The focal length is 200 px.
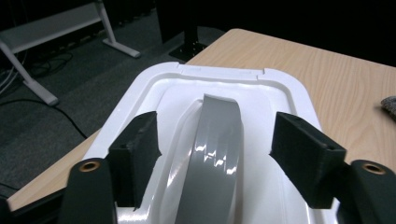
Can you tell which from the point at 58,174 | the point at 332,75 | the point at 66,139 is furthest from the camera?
the point at 66,139

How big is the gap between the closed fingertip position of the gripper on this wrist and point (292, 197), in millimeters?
62

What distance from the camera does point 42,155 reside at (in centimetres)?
110.8

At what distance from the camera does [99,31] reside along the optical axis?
2.137 meters

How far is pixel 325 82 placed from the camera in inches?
15.85

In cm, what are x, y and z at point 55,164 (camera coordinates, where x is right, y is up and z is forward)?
(-20.7, -7.7, 29.3)

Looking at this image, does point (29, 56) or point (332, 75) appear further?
point (29, 56)

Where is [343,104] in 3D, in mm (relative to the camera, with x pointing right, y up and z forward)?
(260, 13, 359)

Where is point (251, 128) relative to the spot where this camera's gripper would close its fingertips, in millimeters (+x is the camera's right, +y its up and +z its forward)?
(33, -6, 49)

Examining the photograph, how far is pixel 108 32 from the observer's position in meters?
1.843

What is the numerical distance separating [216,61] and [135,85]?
303 mm

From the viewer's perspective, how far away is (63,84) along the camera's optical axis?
5.073 ft

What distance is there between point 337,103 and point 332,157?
358mm

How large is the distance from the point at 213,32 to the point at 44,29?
52.81 inches

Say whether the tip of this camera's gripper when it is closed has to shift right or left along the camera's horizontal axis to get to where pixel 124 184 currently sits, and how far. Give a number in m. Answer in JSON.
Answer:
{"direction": "left", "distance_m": 0.035}

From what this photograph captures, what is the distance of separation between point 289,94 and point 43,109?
5.339 ft

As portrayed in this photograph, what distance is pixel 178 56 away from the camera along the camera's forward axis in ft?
5.762

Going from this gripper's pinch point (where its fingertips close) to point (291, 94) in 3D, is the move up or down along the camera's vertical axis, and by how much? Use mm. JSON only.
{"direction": "up", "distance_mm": 23}

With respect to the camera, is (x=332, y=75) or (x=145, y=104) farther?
(x=332, y=75)

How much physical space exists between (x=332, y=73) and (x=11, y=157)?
4.945 feet

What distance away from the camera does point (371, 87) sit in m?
0.390

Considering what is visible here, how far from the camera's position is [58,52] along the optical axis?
1891 millimetres

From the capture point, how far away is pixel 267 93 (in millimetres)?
192

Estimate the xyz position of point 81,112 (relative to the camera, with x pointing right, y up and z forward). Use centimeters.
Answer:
(-76.5, -0.2, 132.7)

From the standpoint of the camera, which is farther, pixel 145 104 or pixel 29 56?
pixel 29 56

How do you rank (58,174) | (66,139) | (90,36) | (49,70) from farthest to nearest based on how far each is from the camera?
(90,36)
(49,70)
(66,139)
(58,174)

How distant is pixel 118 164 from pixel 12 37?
186.6cm
